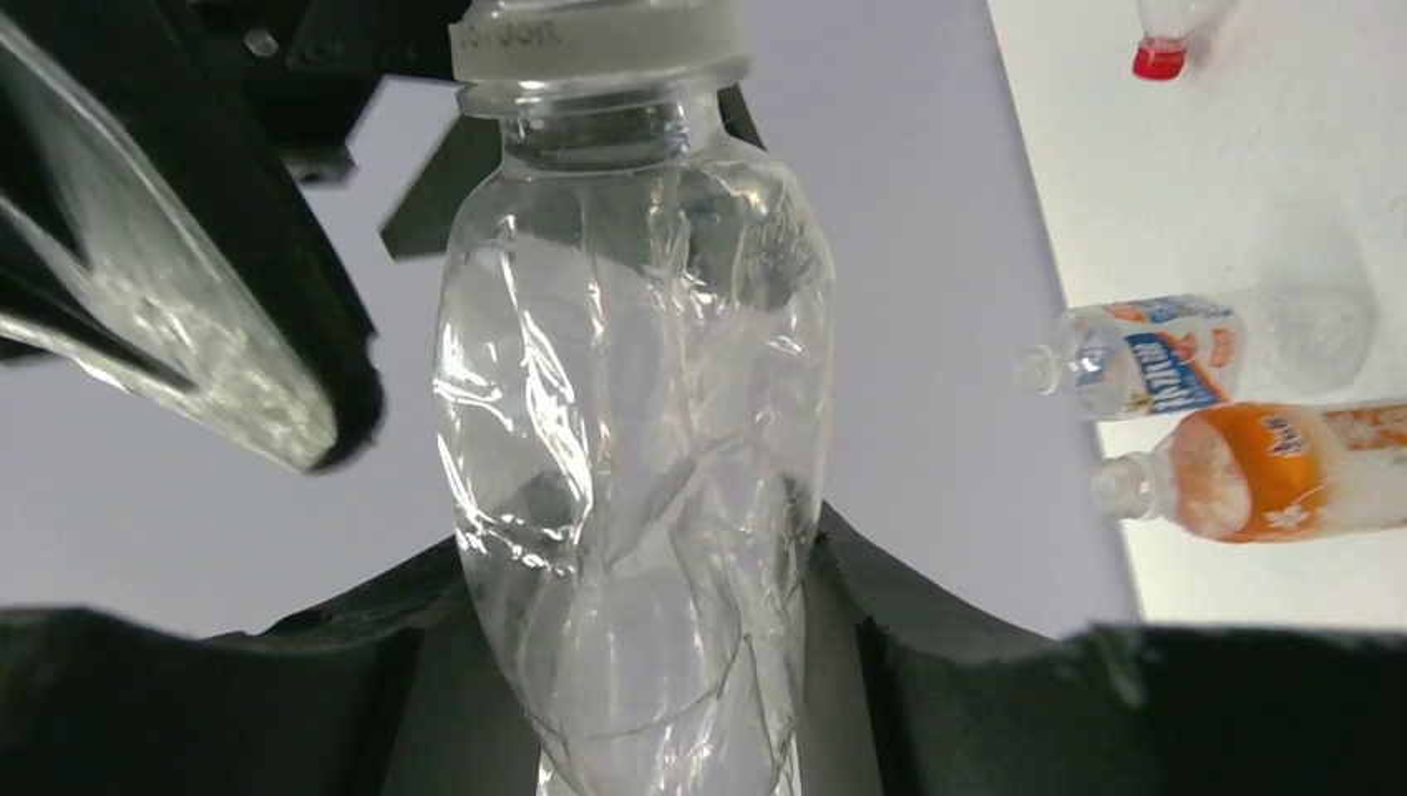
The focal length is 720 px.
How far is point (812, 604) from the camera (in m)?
0.095
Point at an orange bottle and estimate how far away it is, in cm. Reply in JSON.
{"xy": [1268, 471], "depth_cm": 29.2}
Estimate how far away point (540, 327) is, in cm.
7.4
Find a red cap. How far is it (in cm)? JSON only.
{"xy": [1160, 58], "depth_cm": 50.8}
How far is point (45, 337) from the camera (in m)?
0.073
